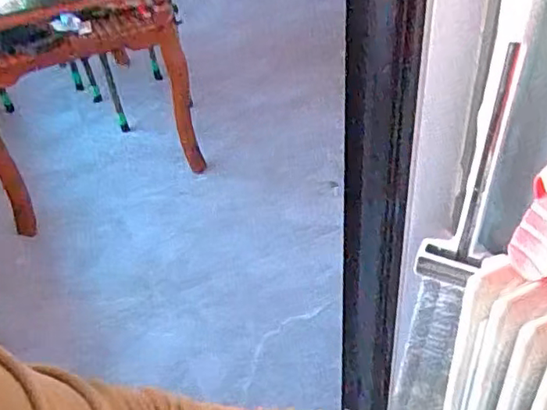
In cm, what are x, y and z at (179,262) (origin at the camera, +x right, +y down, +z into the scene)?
(-31.6, 19.5, 203.3)

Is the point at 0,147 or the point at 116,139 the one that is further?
the point at 116,139

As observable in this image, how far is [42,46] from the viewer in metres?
1.602

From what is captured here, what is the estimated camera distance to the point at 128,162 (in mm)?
2378

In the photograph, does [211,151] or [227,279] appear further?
[211,151]

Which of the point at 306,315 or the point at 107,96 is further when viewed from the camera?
the point at 107,96

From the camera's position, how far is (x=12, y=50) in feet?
5.237

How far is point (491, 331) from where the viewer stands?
75.4 centimetres

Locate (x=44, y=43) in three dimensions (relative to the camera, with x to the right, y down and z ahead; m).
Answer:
(-0.604, -0.426, 1.611)

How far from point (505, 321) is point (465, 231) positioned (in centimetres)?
19.9

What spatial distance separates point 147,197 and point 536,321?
70.96 inches

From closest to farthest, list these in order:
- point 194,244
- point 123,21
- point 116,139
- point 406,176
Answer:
point 406,176 → point 123,21 → point 194,244 → point 116,139

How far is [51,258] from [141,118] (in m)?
0.696

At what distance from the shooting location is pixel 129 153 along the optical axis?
2.400 m

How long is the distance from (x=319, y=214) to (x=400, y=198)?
3.597 ft

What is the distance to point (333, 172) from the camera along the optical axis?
89.31 inches

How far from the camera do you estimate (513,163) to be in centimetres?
81.1

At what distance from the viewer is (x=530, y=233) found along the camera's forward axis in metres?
0.705

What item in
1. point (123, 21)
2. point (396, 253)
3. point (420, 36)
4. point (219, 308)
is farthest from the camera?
point (219, 308)

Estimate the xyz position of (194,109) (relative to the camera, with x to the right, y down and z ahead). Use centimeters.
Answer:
(-32.5, -39.1, 248.5)

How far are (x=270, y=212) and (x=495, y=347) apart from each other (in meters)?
1.504

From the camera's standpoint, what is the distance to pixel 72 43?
1.645m

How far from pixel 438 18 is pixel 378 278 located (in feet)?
1.863
